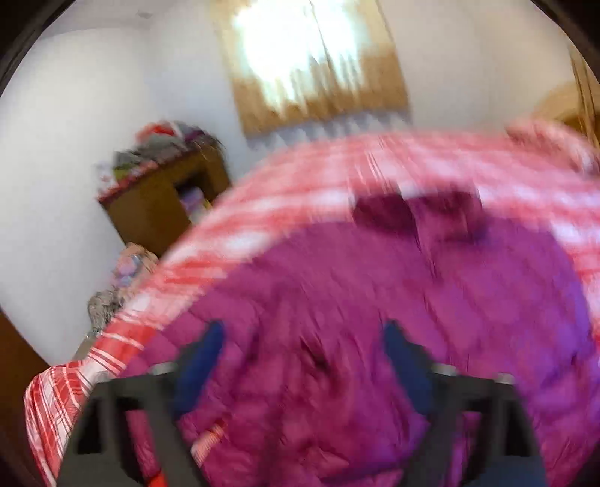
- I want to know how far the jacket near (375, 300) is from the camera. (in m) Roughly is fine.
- The jacket near (375, 300) sits about 0.22 metres away.
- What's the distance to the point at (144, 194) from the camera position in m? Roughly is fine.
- Around 1.26 metres.
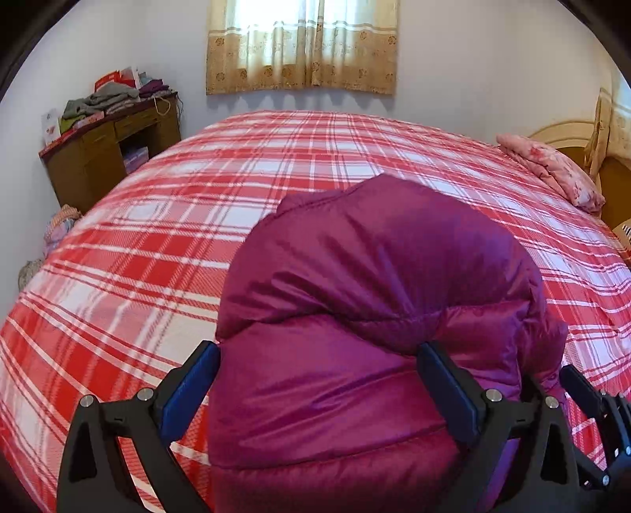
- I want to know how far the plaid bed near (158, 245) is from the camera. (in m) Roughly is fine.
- The plaid bed near (158, 245) sits about 0.25 metres away.
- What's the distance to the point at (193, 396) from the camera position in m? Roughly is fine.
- Around 0.08 metres.
